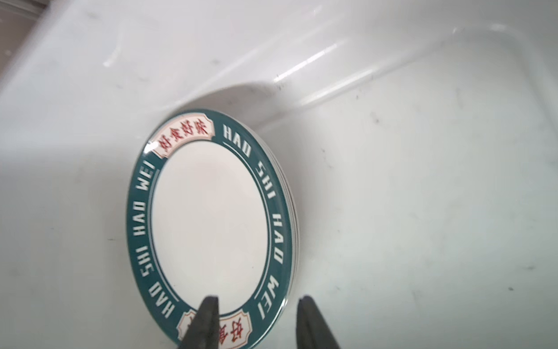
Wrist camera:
[INFO] more distant: the spot at (232, 23) or the spot at (212, 106): The spot at (212, 106).
[INFO] depth reading for the spot at (417, 251): 7.5 in.
[INFO] measured depth of the spot at (459, 53): 6.9 in.
